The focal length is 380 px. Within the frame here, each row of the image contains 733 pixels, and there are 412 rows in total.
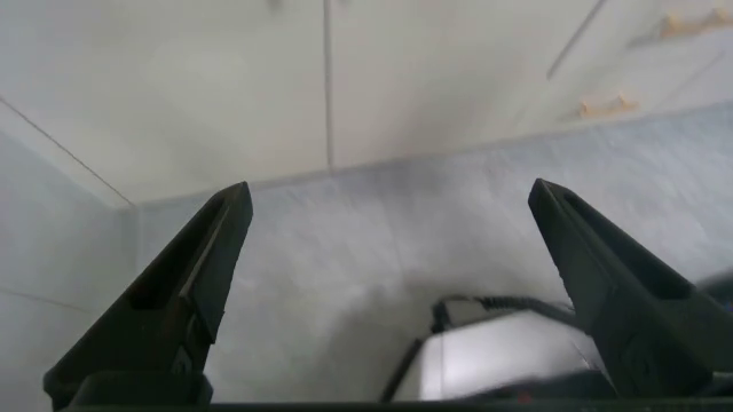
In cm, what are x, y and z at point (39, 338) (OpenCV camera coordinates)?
(-45.9, 18.2, 52.0)

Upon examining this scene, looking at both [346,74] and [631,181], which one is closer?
[346,74]

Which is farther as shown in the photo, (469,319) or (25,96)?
(469,319)

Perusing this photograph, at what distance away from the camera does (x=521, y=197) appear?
0.953 m

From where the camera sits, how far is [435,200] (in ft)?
3.029

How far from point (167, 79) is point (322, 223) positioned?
47.0cm

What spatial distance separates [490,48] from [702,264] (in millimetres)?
831

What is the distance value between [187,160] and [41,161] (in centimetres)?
20.1

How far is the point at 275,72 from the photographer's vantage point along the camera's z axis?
0.514m

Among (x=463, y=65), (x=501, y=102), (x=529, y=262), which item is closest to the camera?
(x=463, y=65)

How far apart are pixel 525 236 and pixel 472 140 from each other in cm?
27.6

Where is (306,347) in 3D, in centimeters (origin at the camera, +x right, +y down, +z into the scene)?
(-12.1, 28.6, 77.1)

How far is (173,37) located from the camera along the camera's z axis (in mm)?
429

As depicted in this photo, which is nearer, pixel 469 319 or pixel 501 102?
pixel 469 319

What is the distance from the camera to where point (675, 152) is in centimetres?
104.6

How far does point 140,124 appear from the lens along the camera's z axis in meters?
0.540

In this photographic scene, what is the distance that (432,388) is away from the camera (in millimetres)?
567

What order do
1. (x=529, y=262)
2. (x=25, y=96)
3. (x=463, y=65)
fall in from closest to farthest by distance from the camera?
1. (x=25, y=96)
2. (x=463, y=65)
3. (x=529, y=262)

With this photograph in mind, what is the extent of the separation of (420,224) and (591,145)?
0.555 meters

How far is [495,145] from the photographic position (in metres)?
1.002

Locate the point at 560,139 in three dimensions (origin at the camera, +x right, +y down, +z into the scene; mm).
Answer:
(543, -195, 1026)

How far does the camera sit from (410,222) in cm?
89.6

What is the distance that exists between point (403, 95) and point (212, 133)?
0.321 m
